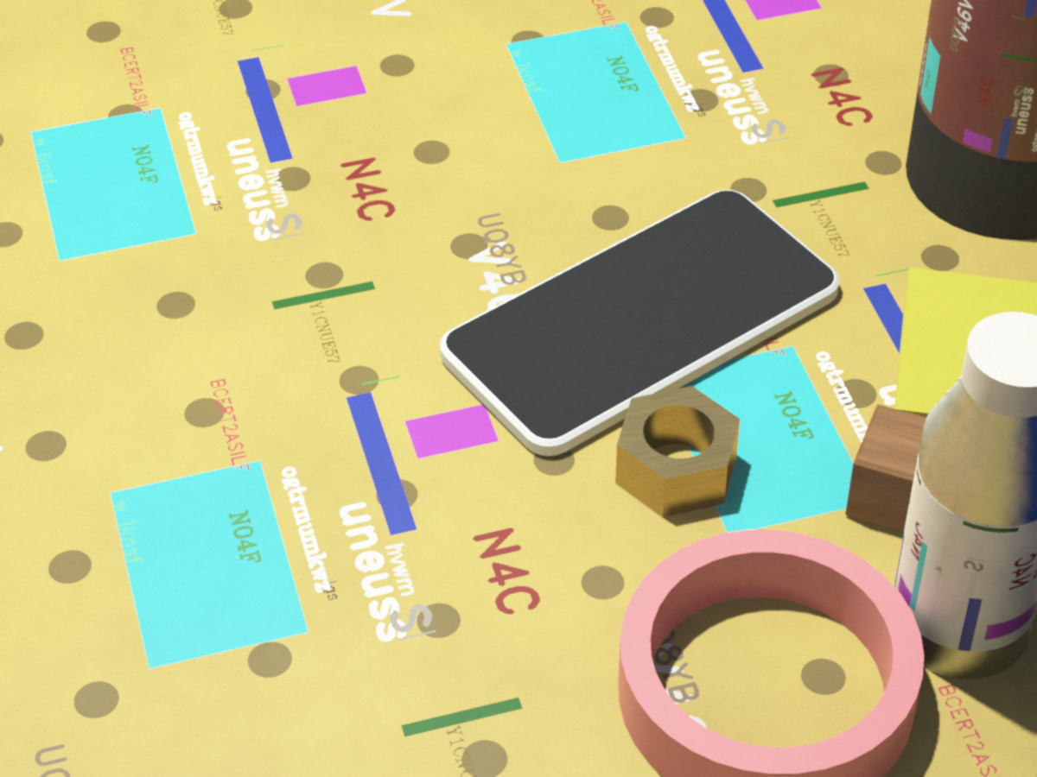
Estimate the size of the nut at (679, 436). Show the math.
Physical size ≈ 4.8 cm
Endpoints: (659, 515), (693, 387)
Size in pixels = √((693 − 659)² + (515 − 387)²) = 132 px
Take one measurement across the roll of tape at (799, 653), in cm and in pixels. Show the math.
Physical size ≈ 9.5 cm
Endpoints: (620, 653), (923, 653)
Size in pixels = 923 − 620 = 303 px
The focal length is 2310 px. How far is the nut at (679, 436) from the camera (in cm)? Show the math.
Depth = focal length × physical size / size in pixels = 2310 × 4.8 / 132 = 84.0 cm
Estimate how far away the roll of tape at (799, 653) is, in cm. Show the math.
Depth = focal length × physical size / size in pixels = 2310 × 9.5 / 303 = 72.4 cm
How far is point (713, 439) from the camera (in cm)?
79.8
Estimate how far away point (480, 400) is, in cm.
82.8
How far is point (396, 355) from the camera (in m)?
0.846
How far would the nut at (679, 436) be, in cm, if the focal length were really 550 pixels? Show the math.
Depth = focal length × physical size / size in pixels = 550 × 4.8 / 132 = 20.0 cm
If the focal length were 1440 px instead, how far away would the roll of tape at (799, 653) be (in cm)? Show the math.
Depth = focal length × physical size / size in pixels = 1440 × 9.5 / 303 = 45.1 cm
